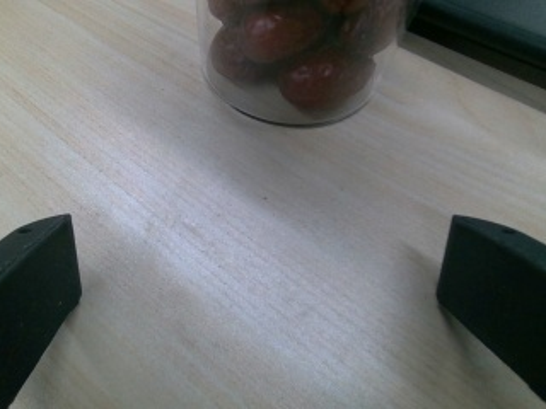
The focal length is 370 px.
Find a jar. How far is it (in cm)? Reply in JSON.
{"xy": [296, 53], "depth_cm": 9.9}
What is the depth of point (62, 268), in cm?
7.4
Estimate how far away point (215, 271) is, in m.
0.10
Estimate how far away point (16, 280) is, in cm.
6.1
